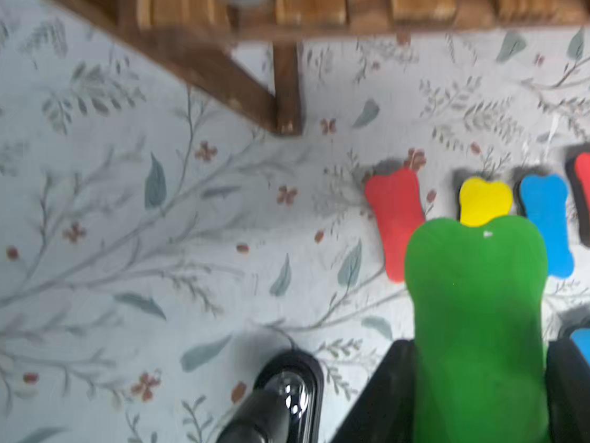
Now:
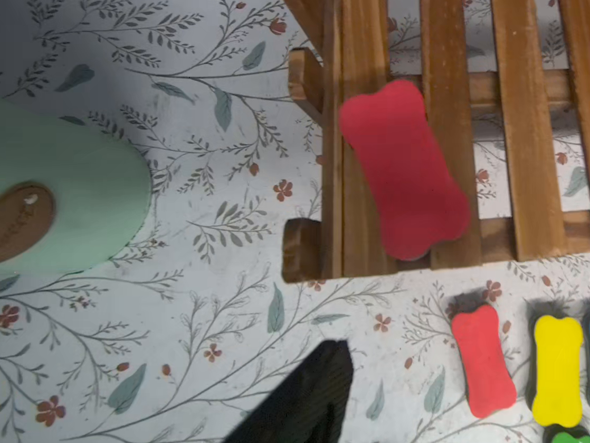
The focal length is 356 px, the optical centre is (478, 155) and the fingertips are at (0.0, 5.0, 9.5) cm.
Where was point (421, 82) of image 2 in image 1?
out of view
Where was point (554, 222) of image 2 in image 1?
out of view
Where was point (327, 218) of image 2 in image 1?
out of view
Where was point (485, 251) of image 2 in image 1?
[354, 13]
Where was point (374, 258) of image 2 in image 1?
[197, 1]
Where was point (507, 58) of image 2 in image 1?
out of view
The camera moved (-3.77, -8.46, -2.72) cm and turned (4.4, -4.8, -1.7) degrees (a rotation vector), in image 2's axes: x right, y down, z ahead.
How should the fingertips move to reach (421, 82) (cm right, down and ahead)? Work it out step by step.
In image 1: out of view, so can't triangulate
Depth by eye ≈ 18.1 cm
Right of the camera ≈ -2.9 cm
Down from the camera ≈ -3.5 cm
Offset = (right, down, depth) - fingertips = (-2.9, -3.5, 18.1) - (0.0, 5.0, 9.5) = (-2.9, -8.5, 8.6) cm
Between the fingers? no
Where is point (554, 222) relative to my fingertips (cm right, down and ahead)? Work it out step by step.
In image 1: out of view, so can't triangulate
Depth by eye ≈ 16.9 cm
Right of the camera ≈ 3.6 cm
Down from the camera ≈ 3.0 cm
Offset = (right, down, depth) - fingertips = (3.6, 3.0, 16.9) - (0.0, 5.0, 9.5) = (3.6, -2.0, 7.4) cm
Between the fingers? no
